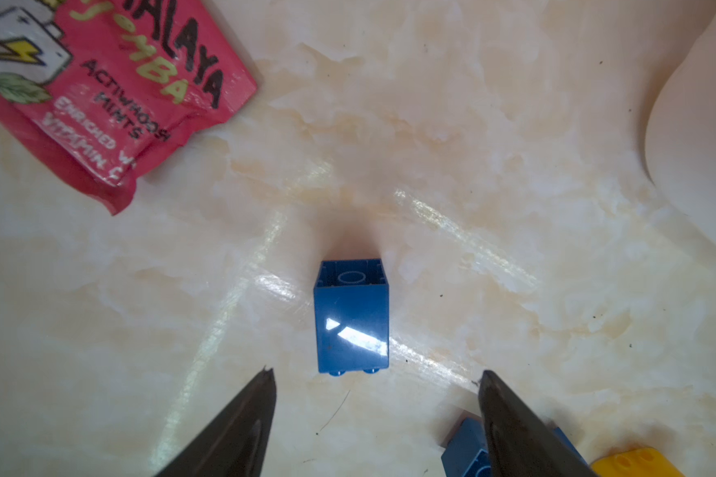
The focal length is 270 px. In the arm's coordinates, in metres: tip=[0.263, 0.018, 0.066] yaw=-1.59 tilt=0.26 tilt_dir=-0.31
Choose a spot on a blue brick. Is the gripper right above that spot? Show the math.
Blue brick: at (351, 287)
Spot straight below the gripper: (370, 337)
Gap right in the picture: about -0.007 m
Gap up in the picture: about 0.023 m
Picture right, in the arm's axes = (cos(yaw), sin(yaw)) = (cos(-1.59), sin(-1.59)) = (-0.019, -1.000)
Picture up, in the arm's axes = (-sin(yaw), cos(yaw)) = (1.000, -0.019)
Move = gap right * picture right + gap up * picture up = -0.007 * (-0.019, -1.000) + 0.023 * (1.000, -0.019) = (0.023, 0.007) m
Target = tip + move = (0.263, 0.018) + (0.023, 0.007) = (0.286, 0.025) m
Distance to move = sqrt(0.023^2 + 0.007^2) = 0.024 m
Lined up (within 0.02 m)? 0.024 >= 0.02, so no
